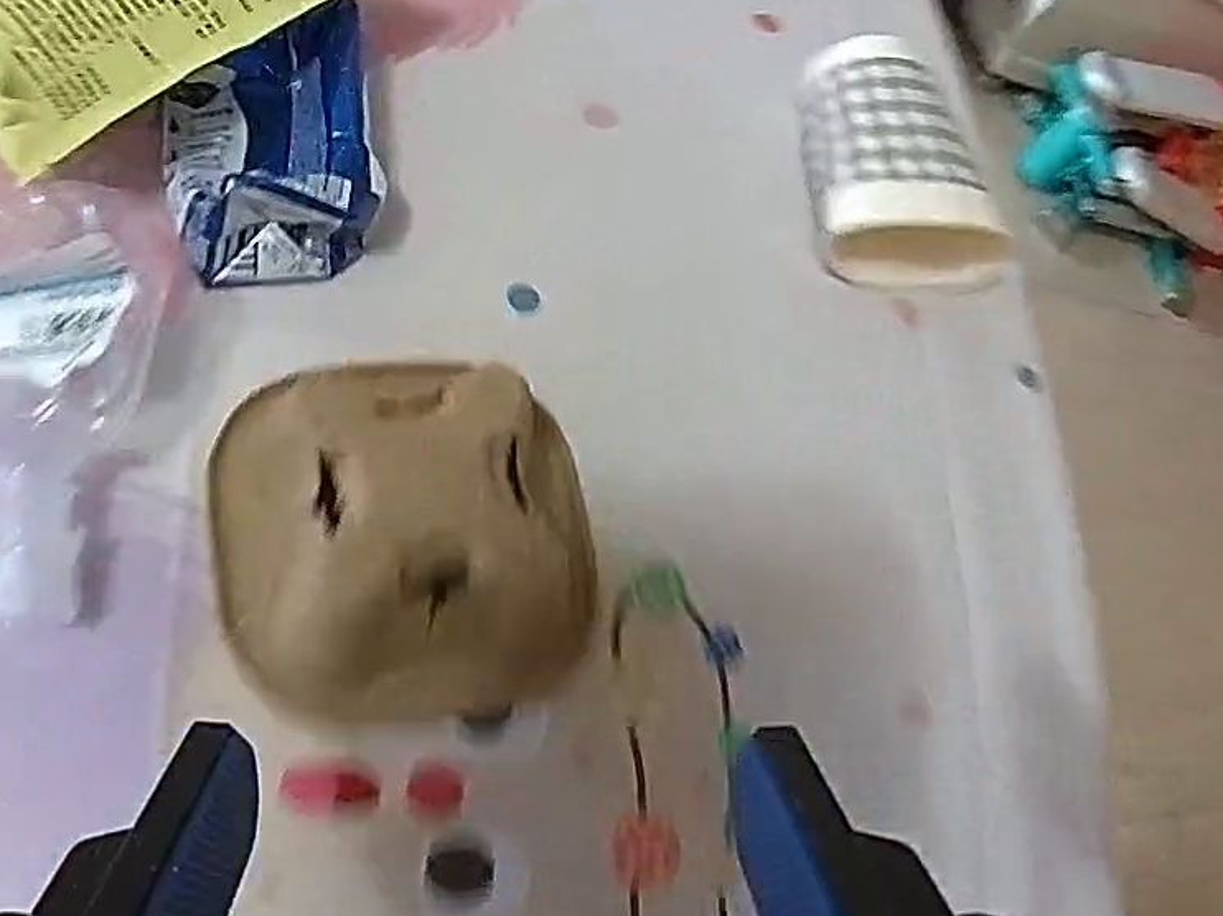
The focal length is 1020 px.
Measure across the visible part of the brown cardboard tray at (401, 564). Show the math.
True span ≈ 9.6 cm
Edges: (390, 362), (413, 725)
Apparent span = √((413 - 390)² + (725 - 362)²) = 364 px
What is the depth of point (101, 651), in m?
0.25
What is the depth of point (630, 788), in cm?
27.3
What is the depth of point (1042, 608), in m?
0.33
